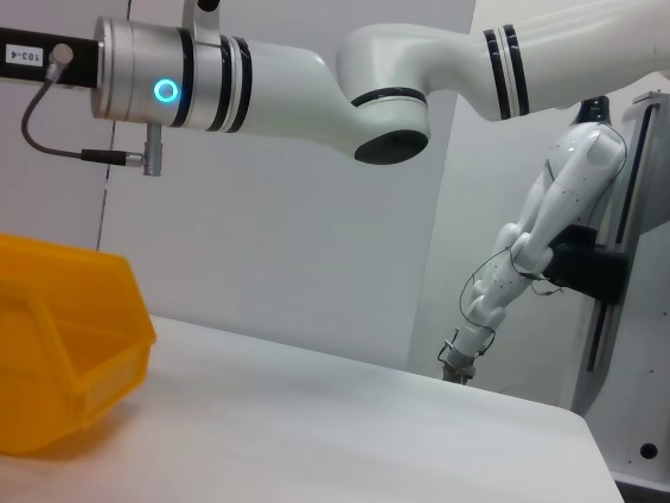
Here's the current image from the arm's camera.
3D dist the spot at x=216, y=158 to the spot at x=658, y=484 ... 170.5 centimeters.
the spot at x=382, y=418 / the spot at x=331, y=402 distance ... 5.1 centimeters.
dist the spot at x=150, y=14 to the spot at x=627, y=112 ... 163.9 centimeters.
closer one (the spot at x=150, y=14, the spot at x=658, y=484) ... The spot at x=150, y=14.
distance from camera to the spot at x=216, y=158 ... 86.5 centimeters.
